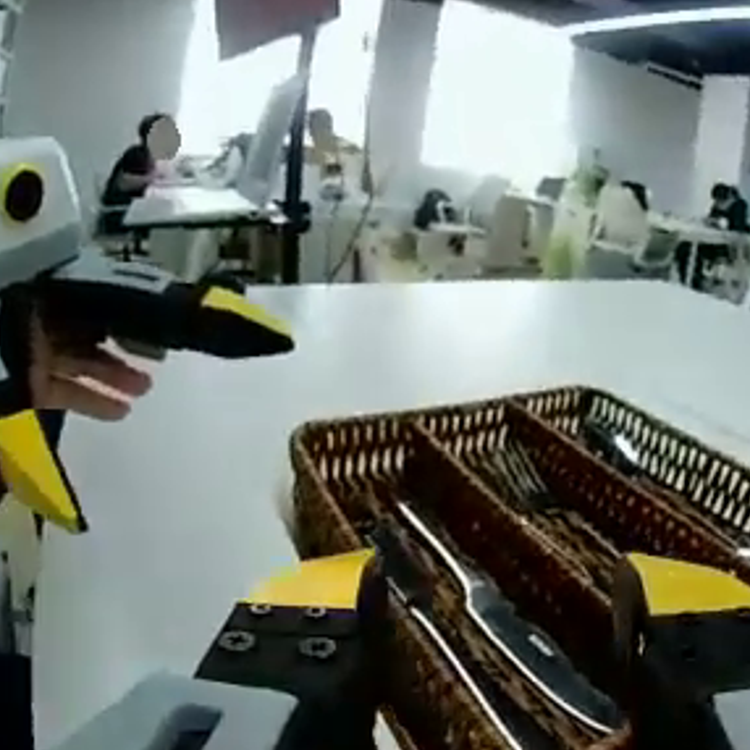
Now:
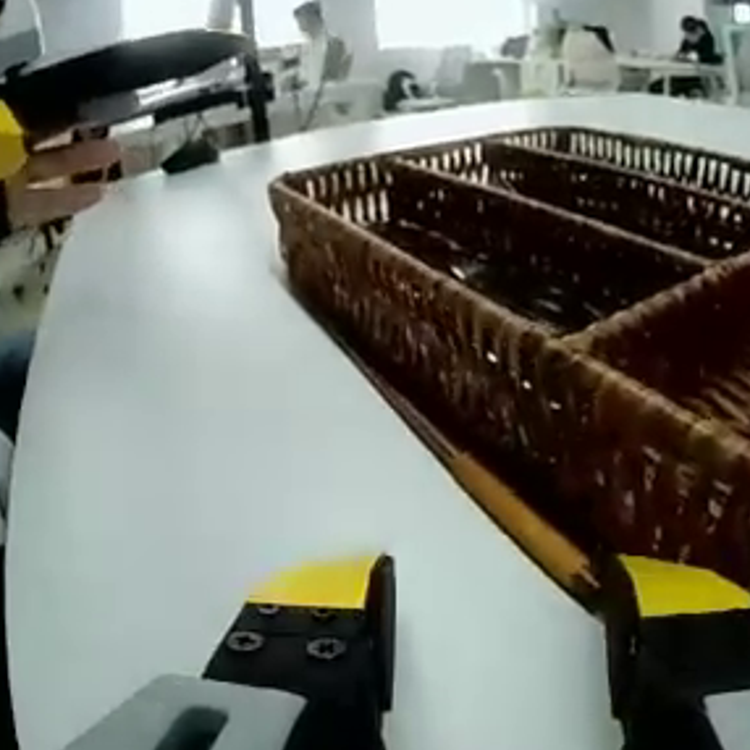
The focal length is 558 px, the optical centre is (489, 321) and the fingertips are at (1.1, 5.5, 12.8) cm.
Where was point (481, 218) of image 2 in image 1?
[492, 531]
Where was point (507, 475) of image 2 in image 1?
out of view
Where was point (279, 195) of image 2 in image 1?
[298, 457]
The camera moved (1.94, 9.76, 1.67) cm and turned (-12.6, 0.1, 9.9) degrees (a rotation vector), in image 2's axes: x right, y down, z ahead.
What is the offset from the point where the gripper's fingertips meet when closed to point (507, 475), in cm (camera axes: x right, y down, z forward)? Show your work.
In image 1: out of view, so can't triangulate
Depth by eye ≈ 15.5 cm
Right of the camera = (x − centre x) × depth / focal length = (507 − 489) × 15.5 / 558 = 0.5 cm
Down from the camera = (y − centre y) × depth / focal length = (475 − 321) × 15.5 / 558 = 4.3 cm
Offset = (right, down, depth) − fingertips = (0.5, 4.3, 15.5) − (1.1, 5.5, 12.8) = (-0.6, -1.2, 2.7) cm
Between the fingers? no
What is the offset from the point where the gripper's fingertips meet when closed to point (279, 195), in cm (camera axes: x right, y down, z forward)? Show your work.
In image 1: (298, 457)
Lens distortion: too large to triangulate
Depth by eye ≈ 28.2 cm
Right of the camera ≈ -11.4 cm
Down from the camera ≈ -6.8 cm
Offset = (right, down, depth) − fingertips = (-11.4, -6.8, 28.2) − (1.1, 5.5, 12.8) = (-12.5, -12.3, 15.4) cm
Between the fingers? no
